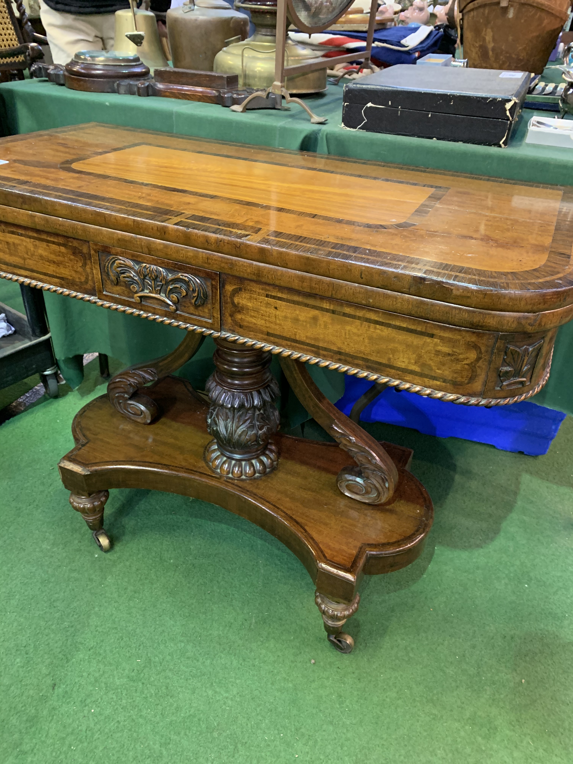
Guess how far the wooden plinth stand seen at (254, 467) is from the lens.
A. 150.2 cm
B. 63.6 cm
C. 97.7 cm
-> A
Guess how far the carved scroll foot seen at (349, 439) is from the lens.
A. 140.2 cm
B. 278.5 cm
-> A
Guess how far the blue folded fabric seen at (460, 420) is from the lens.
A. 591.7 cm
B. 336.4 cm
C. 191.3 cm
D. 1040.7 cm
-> C
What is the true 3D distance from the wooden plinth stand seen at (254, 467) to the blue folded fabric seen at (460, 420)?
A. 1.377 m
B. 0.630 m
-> B
